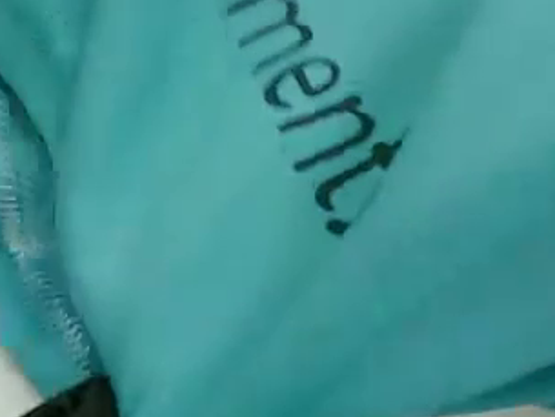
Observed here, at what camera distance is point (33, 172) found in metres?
0.20

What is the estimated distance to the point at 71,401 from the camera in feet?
0.40

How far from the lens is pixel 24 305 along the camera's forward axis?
0.20 m

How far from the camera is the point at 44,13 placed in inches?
7.46

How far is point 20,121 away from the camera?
0.649 ft

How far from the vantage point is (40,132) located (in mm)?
195

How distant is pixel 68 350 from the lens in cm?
20.5

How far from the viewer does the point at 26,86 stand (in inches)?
7.54
